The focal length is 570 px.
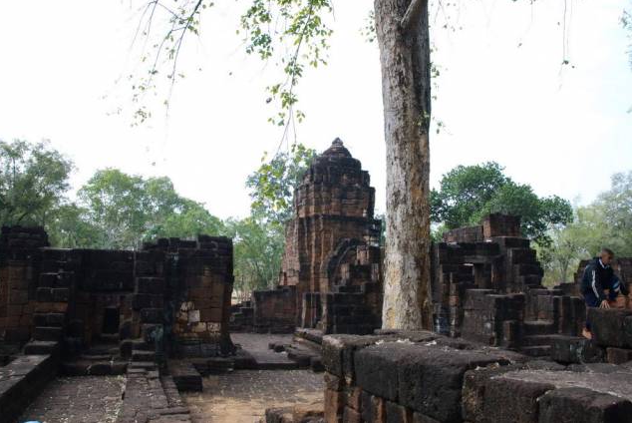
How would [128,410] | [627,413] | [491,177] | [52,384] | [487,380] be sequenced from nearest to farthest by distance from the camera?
[627,413], [487,380], [128,410], [52,384], [491,177]

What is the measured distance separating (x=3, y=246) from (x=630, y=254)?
36.2 meters

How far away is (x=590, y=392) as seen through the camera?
2.56 m

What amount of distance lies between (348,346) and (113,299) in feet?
33.6

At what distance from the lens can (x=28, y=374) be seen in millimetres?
8641

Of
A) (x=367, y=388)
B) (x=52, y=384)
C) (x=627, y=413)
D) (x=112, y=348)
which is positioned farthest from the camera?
(x=112, y=348)

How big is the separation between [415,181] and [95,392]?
6.32m

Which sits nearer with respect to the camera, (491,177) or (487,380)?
(487,380)

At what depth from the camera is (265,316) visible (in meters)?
24.2

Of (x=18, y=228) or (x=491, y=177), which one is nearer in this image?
(x=18, y=228)

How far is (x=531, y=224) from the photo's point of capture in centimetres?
3465

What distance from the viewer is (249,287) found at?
48.0 metres

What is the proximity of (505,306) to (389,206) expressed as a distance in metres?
7.25

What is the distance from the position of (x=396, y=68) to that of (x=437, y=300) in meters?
11.5

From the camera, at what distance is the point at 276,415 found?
19.9ft

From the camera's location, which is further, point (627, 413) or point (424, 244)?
point (424, 244)

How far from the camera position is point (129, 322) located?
12.9m

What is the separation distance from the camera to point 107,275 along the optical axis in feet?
44.6

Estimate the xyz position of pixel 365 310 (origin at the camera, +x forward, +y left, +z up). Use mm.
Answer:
(18268, -1574, -3162)

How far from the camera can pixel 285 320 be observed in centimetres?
2437

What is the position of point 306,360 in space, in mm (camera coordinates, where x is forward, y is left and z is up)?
(14679, 242, -3818)

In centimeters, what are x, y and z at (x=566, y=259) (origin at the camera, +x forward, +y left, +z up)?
(4675, -2044, -394)

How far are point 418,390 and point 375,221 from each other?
22995 millimetres
